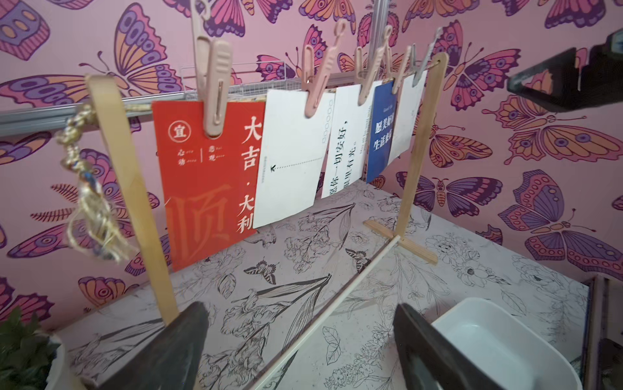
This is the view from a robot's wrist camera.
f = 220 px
How much farther forward along the tool axis is the clothespeg near 213,50 than the fingertips? Answer in a sentence.
The gripper's remaining advance to be level with the clothespeg near 213,50 is 0.100 meters.

What would it take, sideways and vertically, for the arm to point at the red card near 208,168? Answer in a sentence.
The end effector points straight at the red card near 208,168 after shifting 0.076 meters to the left and 0.023 meters up.

How much up-down offset separates the clothespeg near 213,50 from the TCP's approach line in the tool frame? Answer in a sentence.
In the gripper's frame, the clothespeg near 213,50 sits relative to its pointing line, up or down, at 0.100 meters up.

Compute the distance along the gripper's forward axis from the finger tips to the red card near 208,168. Answer in a sentence.
The red card near 208,168 lies ahead of the gripper tips, along the gripper axis, by 0.105 meters.

Do I correct left or right to get aligned with the clothespeg near 213,50? Answer in a sentence.
To line up with the clothespeg near 213,50, the gripper must shift left.

